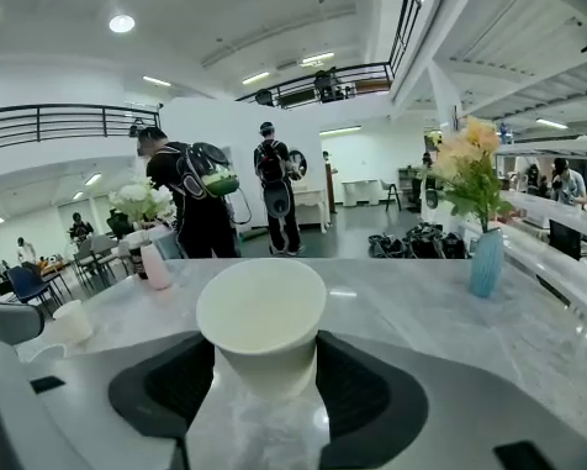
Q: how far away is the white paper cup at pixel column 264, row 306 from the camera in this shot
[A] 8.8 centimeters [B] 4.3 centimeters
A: [A]
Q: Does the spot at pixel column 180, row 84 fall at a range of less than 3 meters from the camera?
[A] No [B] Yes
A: [A]
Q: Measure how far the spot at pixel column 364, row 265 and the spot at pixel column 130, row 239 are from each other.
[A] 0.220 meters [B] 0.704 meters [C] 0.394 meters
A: [B]
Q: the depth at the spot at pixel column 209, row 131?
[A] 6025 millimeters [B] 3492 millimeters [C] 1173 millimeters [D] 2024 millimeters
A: [B]
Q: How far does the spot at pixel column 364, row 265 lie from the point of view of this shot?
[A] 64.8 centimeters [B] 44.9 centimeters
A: [B]
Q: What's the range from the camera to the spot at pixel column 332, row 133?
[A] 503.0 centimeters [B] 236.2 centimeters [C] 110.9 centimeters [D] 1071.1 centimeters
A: [A]
